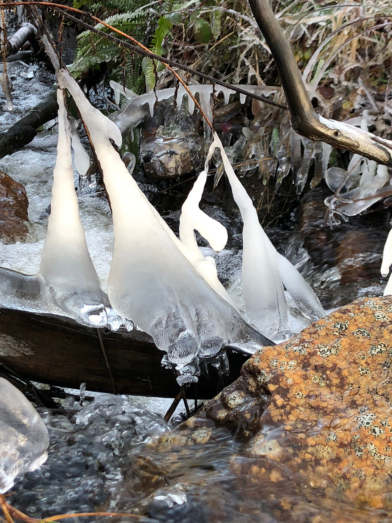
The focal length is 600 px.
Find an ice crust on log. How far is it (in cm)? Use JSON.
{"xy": [158, 264], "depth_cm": 62.4}
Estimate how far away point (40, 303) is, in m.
0.695
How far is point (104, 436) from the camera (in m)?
0.635
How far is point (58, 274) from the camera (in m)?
0.675
